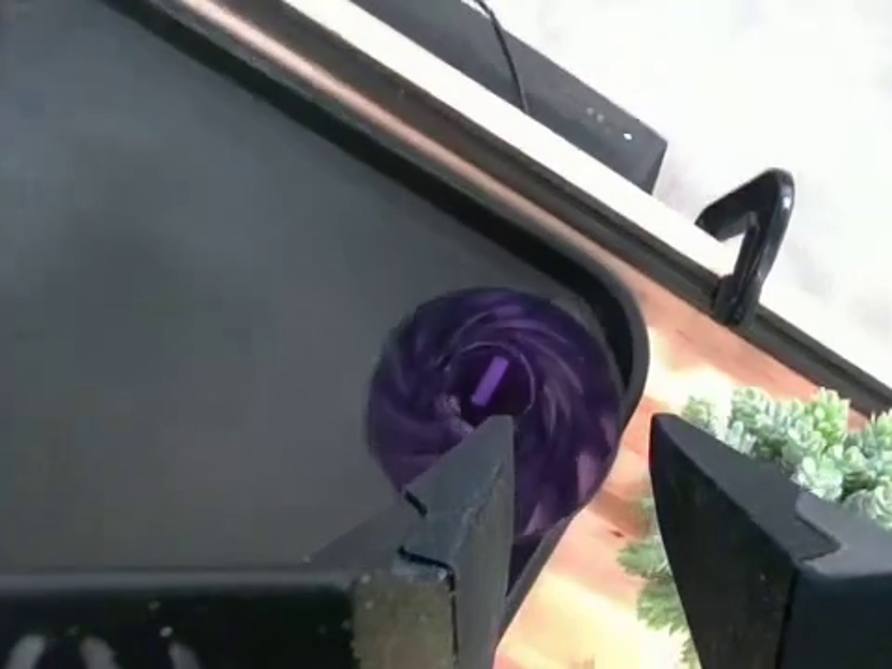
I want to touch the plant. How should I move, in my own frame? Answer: 13.5 cm to the right, 9.2 cm down, 13.1 cm forward.
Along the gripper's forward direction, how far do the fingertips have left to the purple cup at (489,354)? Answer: Approx. 10.5 cm.
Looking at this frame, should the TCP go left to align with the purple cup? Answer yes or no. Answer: Yes.
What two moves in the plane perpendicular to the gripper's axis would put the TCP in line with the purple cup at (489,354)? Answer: 2.6 cm to the left, 2.7 cm down.
